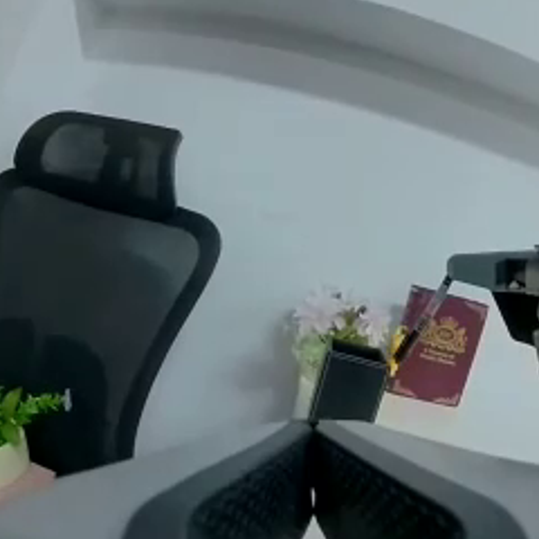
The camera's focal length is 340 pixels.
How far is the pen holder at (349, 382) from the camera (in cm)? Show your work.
Actual size: about 8.8 cm
Opposite edges: (318, 379), (383, 395)
Size in the image = sqrt((383 - 318)^2 + (395 - 379)^2) = 67 px
Distance from the camera = focal length * actual size / size in the image = 340 * 8.8 / 67 = 44.7 cm
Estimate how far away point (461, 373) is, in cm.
63.0
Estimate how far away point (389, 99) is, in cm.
70.4
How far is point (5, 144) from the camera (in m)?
0.555
